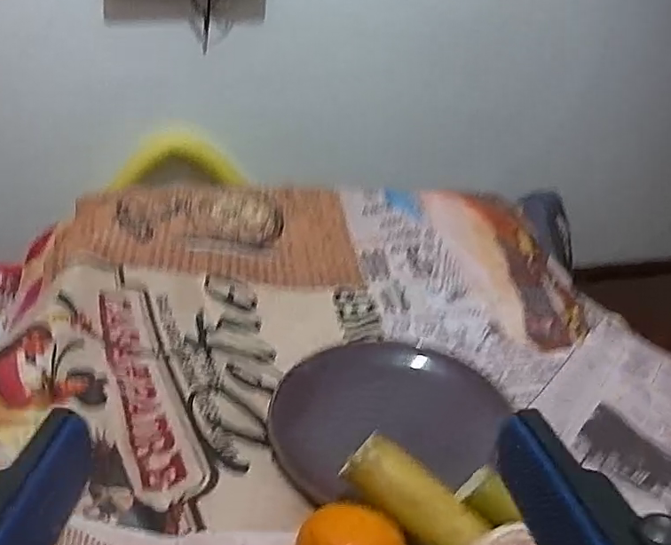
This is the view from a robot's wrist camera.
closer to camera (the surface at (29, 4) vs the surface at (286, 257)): the surface at (286, 257)
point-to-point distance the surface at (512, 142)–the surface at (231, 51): 91.6 centimeters
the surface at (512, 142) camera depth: 165.4 centimeters
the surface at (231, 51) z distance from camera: 132.0 centimeters
